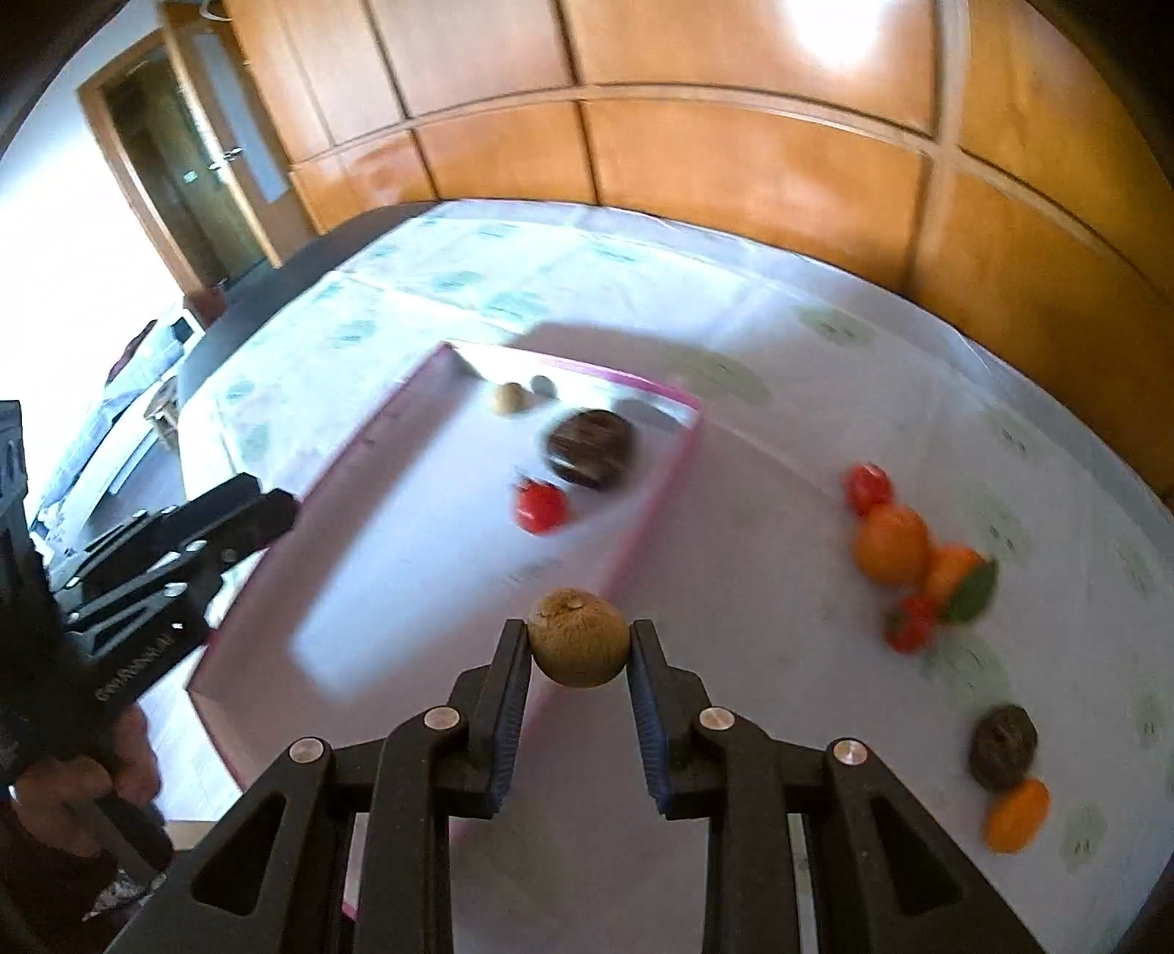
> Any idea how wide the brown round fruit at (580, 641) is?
I'd say 2.5 centimeters.
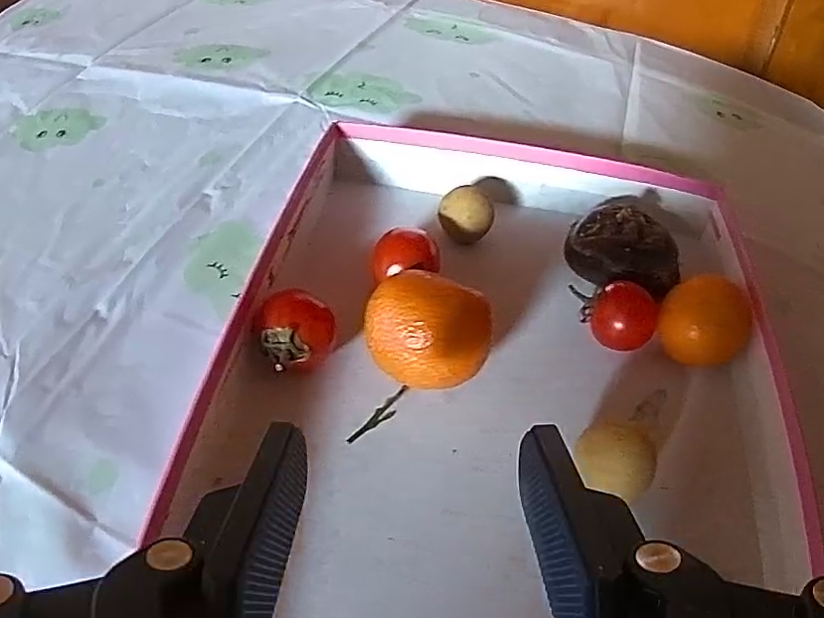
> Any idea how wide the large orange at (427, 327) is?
I'd say 4.1 centimeters.
